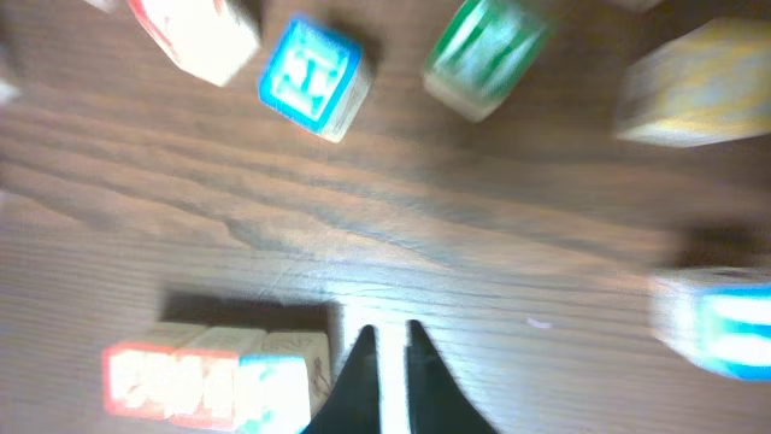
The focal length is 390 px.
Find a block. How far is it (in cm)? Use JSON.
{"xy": [483, 54], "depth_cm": 14.0}
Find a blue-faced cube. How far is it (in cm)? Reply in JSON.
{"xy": [711, 314], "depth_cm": 13.4}
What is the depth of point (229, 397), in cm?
16.4
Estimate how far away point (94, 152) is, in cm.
20.0
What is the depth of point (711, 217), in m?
0.16
